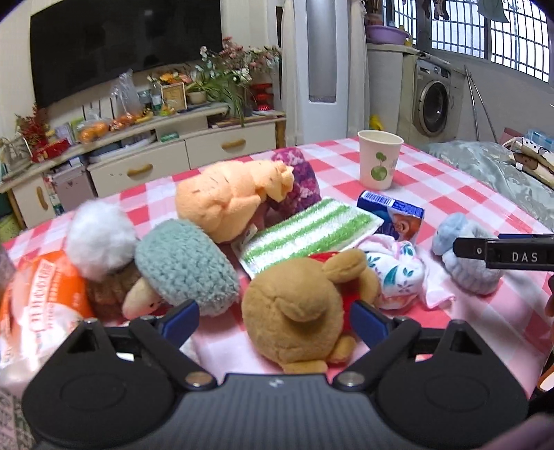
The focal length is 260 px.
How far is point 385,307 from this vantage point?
187 millimetres

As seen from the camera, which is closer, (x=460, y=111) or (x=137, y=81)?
(x=137, y=81)

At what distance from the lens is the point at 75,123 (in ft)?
3.150

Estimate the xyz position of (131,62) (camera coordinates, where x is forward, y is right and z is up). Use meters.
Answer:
(0.961, -0.769, 0.966)

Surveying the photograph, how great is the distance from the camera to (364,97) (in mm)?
1233

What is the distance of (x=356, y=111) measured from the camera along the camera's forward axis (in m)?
1.276

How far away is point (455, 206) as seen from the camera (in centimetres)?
32.9

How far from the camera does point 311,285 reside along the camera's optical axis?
0.422ft

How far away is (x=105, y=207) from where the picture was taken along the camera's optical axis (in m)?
0.172

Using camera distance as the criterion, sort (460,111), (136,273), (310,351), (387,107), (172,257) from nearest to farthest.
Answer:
(310,351) → (172,257) → (136,273) → (387,107) → (460,111)

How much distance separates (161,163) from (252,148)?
1.637 ft

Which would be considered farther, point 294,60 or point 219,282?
point 294,60

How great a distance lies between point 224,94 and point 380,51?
115.0 cm

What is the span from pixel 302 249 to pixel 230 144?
1.222 m

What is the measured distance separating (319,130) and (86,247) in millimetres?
1415

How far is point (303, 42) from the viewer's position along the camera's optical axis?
3.495 ft

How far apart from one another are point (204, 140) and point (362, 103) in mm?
894

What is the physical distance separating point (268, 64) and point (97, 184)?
111.7cm

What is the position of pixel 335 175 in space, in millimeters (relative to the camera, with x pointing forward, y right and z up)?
(403, 97, 111)

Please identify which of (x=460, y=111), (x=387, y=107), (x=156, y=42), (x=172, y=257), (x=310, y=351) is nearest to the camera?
(x=310, y=351)

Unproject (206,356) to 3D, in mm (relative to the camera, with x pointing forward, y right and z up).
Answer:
(170, -50, -81)

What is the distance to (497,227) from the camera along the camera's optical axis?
0.282 m

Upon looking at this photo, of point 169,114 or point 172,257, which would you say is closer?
point 172,257
